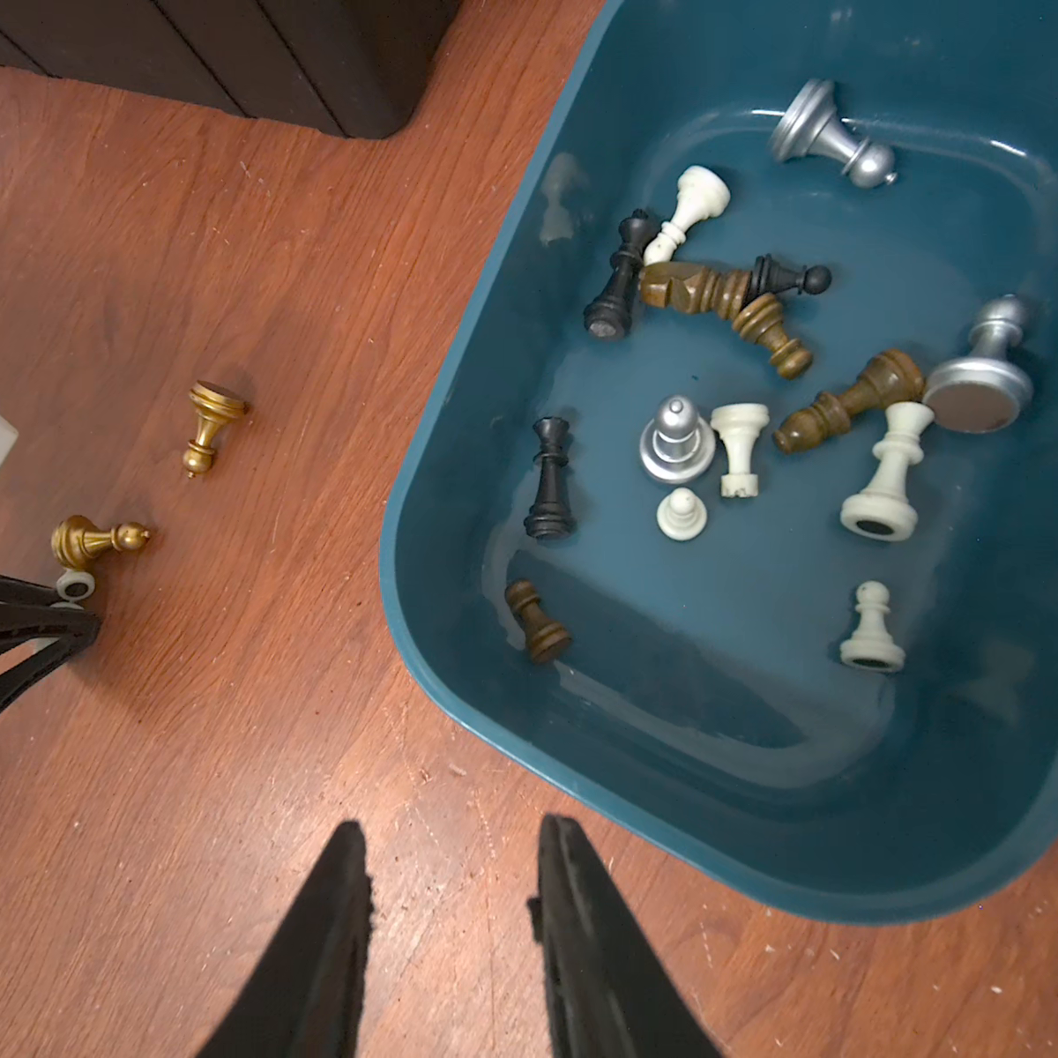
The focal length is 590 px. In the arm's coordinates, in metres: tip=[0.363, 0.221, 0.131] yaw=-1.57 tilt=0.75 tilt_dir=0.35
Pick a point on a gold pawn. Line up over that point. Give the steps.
Gold pawn: at (80, 541)
Where the gripper would land: (572, 762)
Offset right in the image ≈ -0.229 m
Offset up in the image ≈ 0.082 m
Image right, in the arm's axes = (cos(yaw), sin(yaw)) = (cos(-1.57), sin(-1.57)) = (0.001, -1.000)
Image up, in the arm's axes = (-sin(yaw), cos(yaw)) = (1.000, 0.001)
Move = offset right × image right + offset up × image up = -0.229 × (0.001, -1.000) + 0.082 × (1.000, 0.001) = (0.082, 0.229) m
Target = tip + move = (0.363, 0.221) + (0.082, 0.229) = (0.445, 0.450) m
Distance to move = √(0.082² + 0.229²) = 0.243 m
Lined up before the move (within 0.02 m)? 0.243 ≥ 0.02, so no
